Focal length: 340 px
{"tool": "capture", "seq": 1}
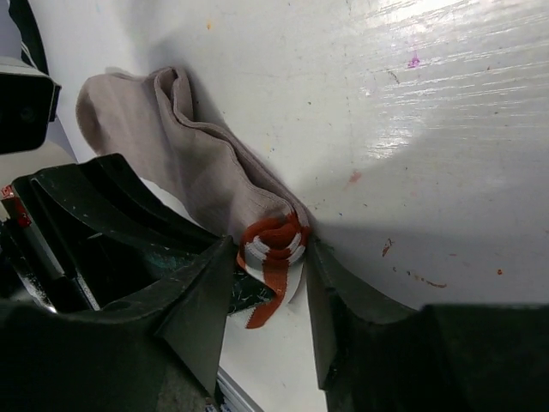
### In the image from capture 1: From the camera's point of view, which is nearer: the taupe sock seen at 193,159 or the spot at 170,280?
the spot at 170,280

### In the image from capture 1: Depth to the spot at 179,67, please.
175 mm

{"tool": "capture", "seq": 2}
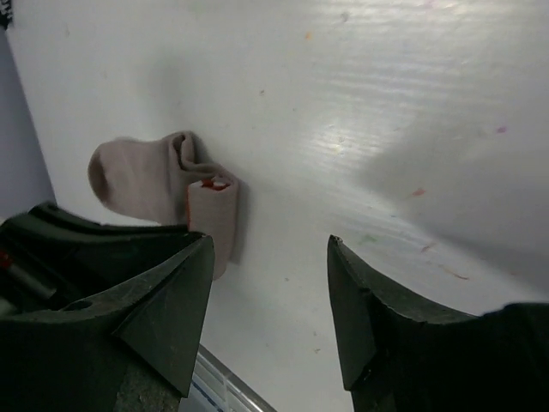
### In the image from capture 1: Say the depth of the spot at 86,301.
165 mm

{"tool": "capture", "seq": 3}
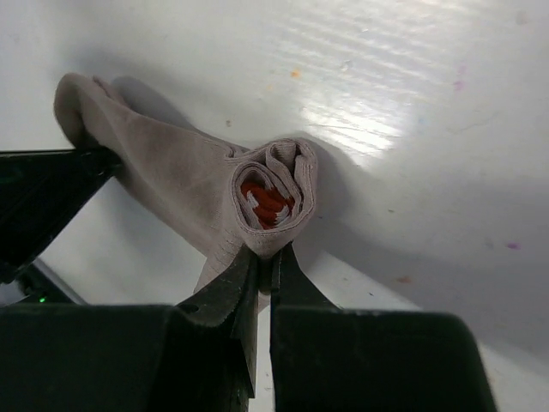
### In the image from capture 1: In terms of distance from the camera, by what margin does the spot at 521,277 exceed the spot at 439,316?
53 mm

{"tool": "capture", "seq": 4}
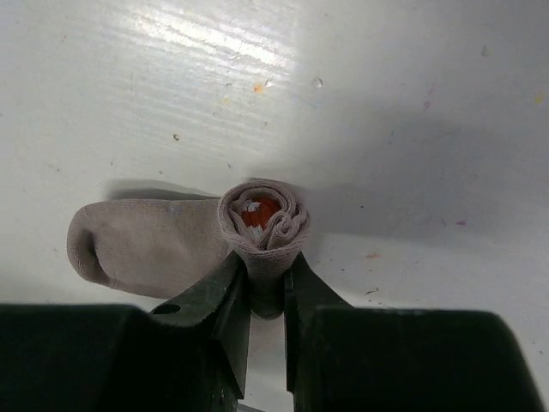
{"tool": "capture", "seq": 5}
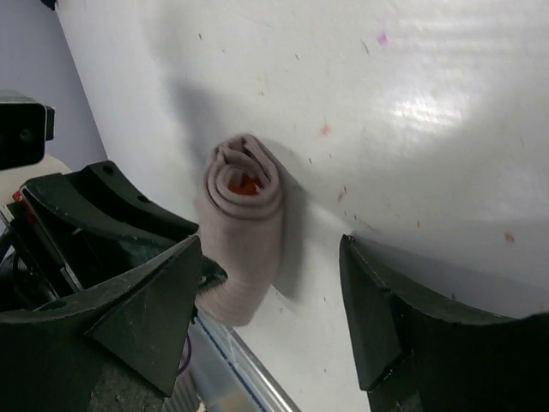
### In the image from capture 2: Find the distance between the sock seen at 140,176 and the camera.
289 mm

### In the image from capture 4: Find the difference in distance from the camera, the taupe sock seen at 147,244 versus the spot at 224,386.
104 mm

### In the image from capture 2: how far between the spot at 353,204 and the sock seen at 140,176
194 mm

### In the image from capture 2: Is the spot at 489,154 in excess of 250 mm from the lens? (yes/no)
no

